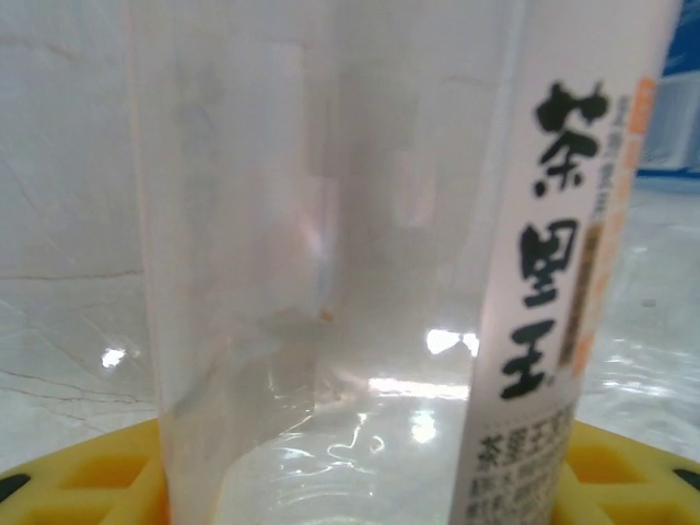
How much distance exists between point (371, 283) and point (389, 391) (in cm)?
3.4

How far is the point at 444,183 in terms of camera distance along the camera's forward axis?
118mm

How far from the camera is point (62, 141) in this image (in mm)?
99

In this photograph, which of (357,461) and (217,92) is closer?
(217,92)

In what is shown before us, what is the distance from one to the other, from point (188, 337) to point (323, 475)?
5.9cm

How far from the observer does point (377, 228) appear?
117mm

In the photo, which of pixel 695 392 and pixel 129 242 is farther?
pixel 695 392

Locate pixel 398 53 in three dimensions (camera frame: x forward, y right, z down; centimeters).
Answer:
(10.9, 1.4, -5.4)

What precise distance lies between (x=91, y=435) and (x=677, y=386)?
188 mm

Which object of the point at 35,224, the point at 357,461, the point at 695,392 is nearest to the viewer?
the point at 35,224

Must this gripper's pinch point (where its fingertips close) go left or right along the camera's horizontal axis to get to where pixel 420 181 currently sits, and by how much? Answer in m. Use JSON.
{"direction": "right", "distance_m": 0.020}

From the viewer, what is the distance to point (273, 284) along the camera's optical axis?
0.373ft

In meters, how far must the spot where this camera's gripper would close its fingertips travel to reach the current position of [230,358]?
0.04

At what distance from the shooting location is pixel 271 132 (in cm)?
10.7

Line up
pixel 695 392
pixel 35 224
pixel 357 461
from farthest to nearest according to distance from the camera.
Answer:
1. pixel 695 392
2. pixel 357 461
3. pixel 35 224

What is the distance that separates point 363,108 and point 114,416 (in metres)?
0.10

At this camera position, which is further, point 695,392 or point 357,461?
point 695,392

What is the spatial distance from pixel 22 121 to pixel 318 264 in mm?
76

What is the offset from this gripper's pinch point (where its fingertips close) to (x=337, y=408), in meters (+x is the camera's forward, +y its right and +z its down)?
(0.033, -0.003, 0.007)

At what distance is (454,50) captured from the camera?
0.11 m

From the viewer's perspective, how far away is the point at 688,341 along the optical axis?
0.15 m

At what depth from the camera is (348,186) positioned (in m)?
0.11

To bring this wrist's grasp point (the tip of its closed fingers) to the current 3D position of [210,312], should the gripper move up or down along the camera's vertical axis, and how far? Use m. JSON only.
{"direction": "up", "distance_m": 0.023}

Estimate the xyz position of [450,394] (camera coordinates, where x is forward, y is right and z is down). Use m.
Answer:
(0.132, 0.033, 0.040)

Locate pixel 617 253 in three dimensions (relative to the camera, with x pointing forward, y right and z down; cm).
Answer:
(13.4, 8.6, -0.3)

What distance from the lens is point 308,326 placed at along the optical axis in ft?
0.39

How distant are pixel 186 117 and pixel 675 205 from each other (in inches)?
5.81
